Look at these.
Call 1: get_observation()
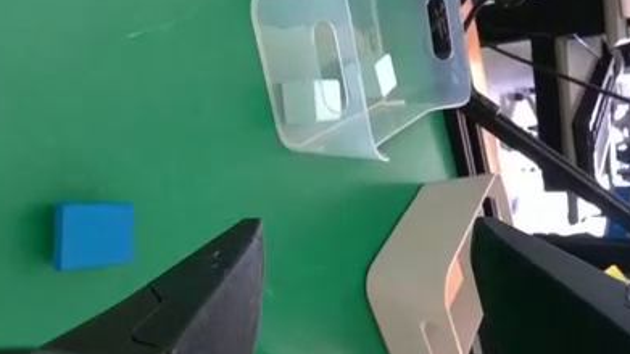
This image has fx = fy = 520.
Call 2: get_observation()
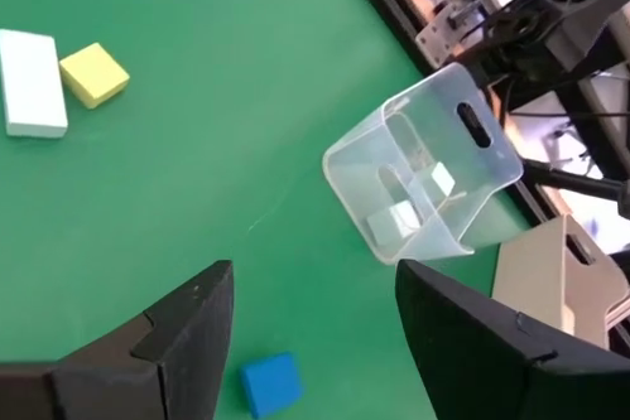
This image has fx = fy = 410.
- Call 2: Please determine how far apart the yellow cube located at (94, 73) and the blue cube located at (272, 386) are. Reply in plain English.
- About 0.219 metres.
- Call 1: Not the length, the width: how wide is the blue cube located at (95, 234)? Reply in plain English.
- About 0.036 metres, judging by the image.
